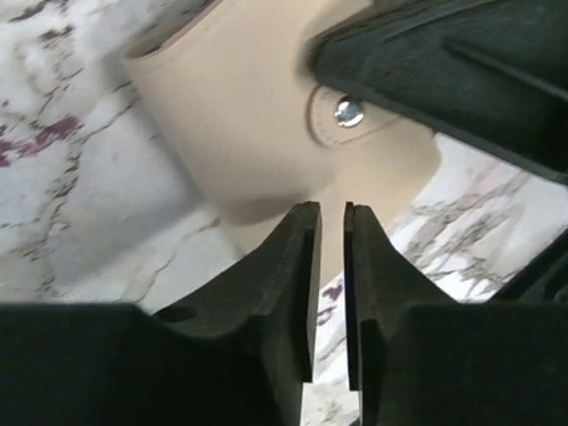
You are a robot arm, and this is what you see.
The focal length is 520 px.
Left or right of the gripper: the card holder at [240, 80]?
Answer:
left
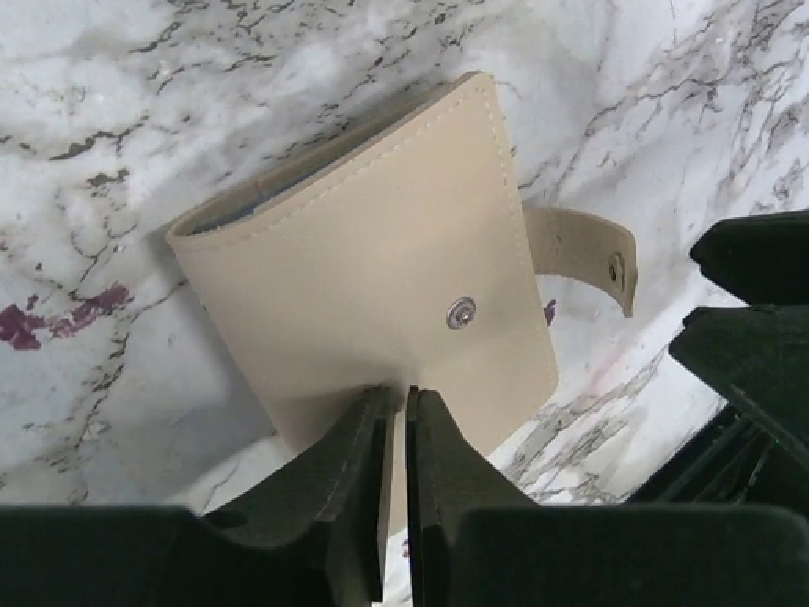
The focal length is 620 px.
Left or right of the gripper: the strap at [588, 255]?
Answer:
right
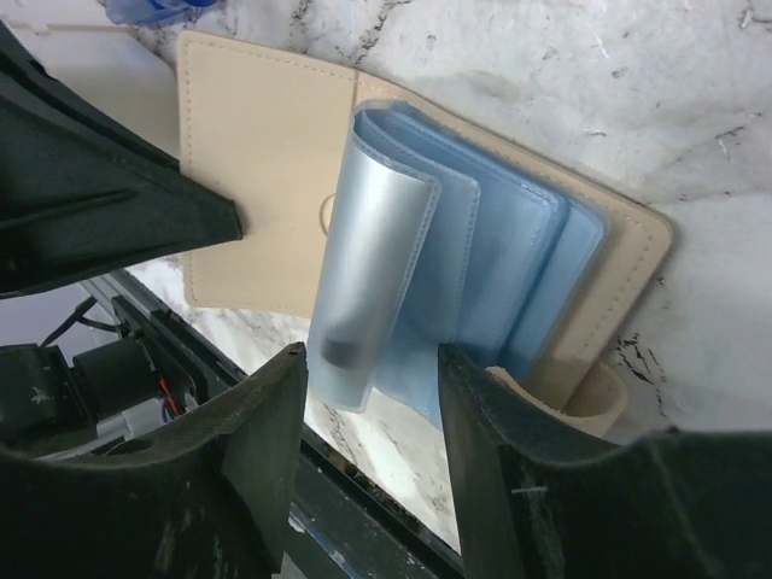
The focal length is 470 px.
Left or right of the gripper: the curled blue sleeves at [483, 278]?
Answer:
right
